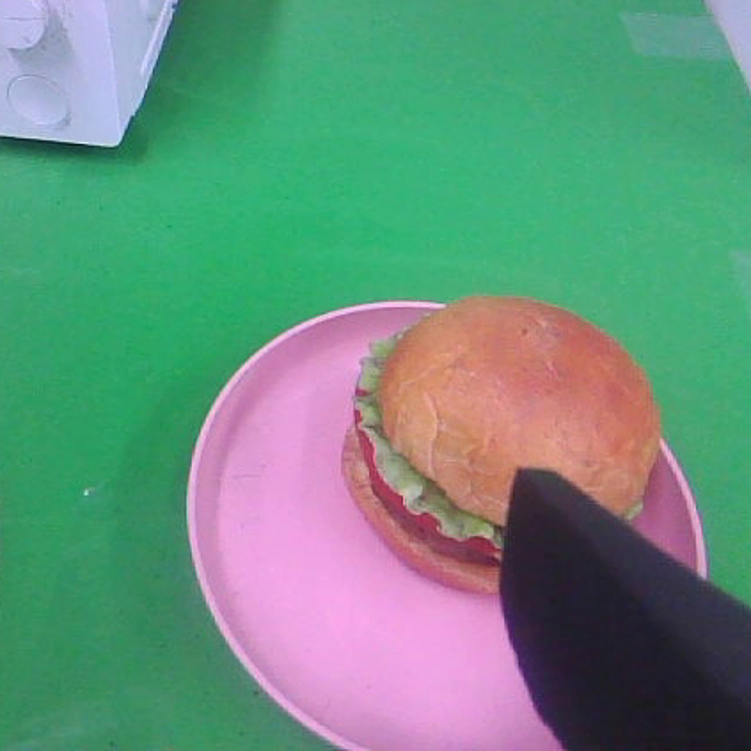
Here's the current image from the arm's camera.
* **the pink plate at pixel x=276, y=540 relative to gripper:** right: 11 millimetres, down: 161 millimetres, forward: 214 millimetres
